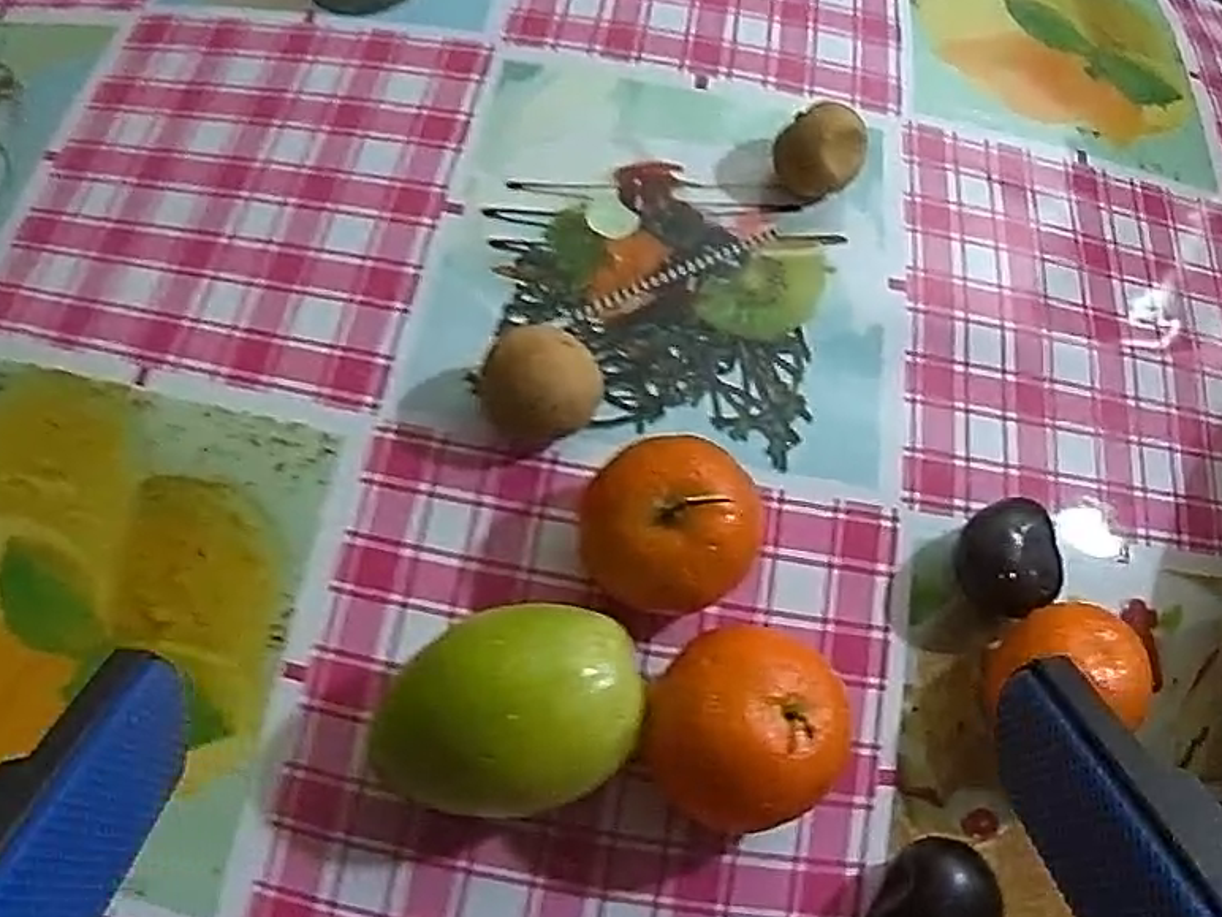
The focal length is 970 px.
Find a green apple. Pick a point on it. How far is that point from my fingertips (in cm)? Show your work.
Where the fingertips would meet: pixel (580, 625), depth: about 13.1 cm
Green apple: pixel (505, 707), depth: about 16.1 cm
Ahead = object depth - fingertip depth = 16.1 - 13.1 = 3.0 cm
Right of the fingertips: about -1.3 cm
Down from the fingertips: about 2.3 cm
Total distance = sqrt(ahead^2 + right^2 + down^2) = sqrt(3.0^2 + (-1.3)^2 + 2.3^2) = 4.0 cm
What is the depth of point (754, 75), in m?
0.28
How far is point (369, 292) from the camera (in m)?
0.24
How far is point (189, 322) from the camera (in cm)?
23.2
